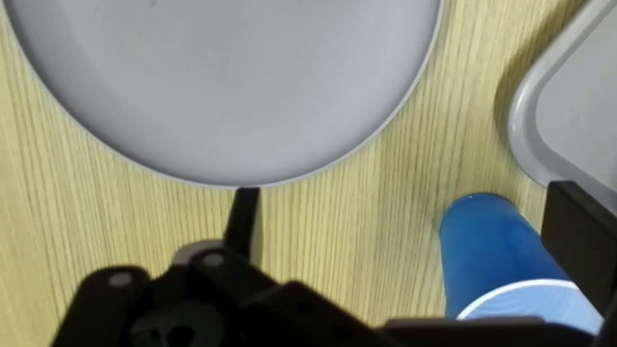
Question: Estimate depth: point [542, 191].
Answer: about 14.4 in

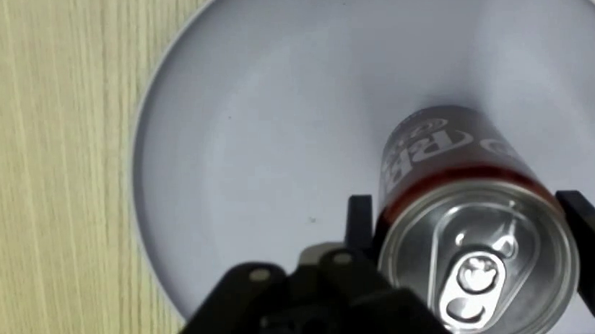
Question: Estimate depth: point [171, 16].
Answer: about 10.1 in

